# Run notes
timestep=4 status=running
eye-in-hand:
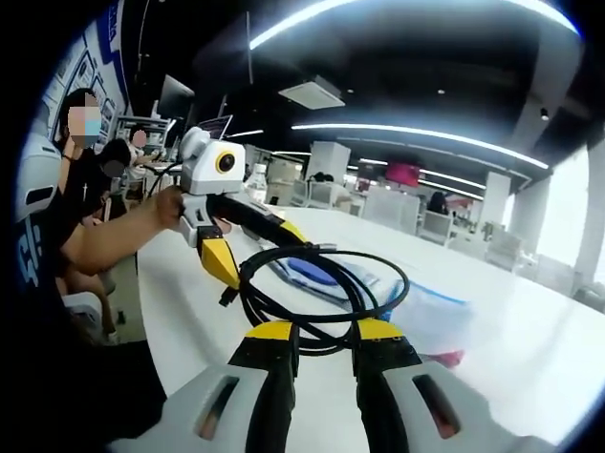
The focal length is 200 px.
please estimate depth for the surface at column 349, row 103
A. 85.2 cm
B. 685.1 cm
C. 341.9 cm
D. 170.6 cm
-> C.
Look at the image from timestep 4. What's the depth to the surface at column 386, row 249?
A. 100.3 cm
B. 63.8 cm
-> B.
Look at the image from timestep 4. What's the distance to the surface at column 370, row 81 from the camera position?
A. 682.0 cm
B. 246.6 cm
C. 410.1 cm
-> B.
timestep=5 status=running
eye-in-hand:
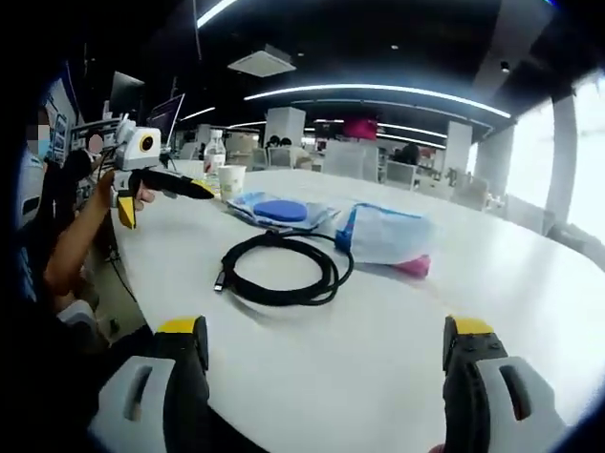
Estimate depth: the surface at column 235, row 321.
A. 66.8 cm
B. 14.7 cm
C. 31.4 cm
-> B.
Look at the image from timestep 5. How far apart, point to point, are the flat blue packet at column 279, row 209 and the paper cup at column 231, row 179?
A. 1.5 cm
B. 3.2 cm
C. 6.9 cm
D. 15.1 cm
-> D.
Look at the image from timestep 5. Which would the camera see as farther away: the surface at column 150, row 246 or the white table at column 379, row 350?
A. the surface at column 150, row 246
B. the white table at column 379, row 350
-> A.
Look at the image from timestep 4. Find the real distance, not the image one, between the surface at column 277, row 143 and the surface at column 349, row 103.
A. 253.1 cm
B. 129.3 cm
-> A.
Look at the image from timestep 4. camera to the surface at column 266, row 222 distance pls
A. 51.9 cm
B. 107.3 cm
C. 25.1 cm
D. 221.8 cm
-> C.
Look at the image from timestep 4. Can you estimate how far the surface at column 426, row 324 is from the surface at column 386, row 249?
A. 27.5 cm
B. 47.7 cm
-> B.
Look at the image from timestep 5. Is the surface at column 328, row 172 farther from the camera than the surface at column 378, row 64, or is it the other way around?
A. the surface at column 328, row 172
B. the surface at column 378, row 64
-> B.
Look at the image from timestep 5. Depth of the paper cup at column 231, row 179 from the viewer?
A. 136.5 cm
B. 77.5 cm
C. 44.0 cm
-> C.
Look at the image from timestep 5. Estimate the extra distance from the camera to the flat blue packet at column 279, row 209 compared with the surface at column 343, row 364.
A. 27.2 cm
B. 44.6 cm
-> A.
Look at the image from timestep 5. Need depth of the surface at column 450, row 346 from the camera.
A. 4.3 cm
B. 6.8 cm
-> B.
